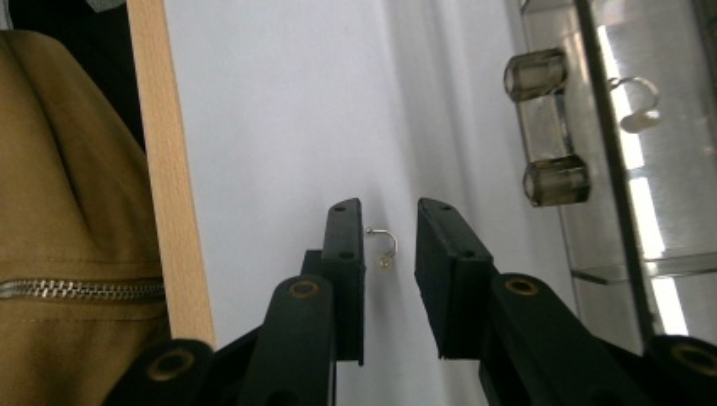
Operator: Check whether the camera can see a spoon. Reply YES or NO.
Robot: NO
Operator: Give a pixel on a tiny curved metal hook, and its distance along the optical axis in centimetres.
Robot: 386,261, 13 cm
